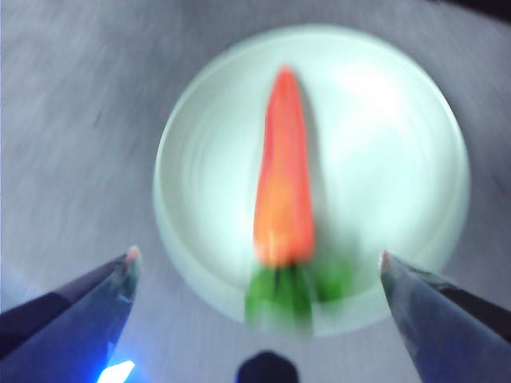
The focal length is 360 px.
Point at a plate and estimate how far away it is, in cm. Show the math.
Location: (389, 163)
Edge pixels: (158, 149), (467, 207)
Size in the image = sqrt((467 - 158)^2 + (207 - 149)^2) = 314 px
Physical size ≈ 21.2 cm
Distance from the camera = focal length * physical size / size in the image = 360 * 21.2 / 314 = 24.3 cm
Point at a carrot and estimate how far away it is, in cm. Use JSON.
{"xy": [283, 219], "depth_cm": 21.3}
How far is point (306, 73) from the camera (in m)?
0.25
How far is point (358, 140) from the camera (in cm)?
24.7
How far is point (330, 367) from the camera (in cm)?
23.4
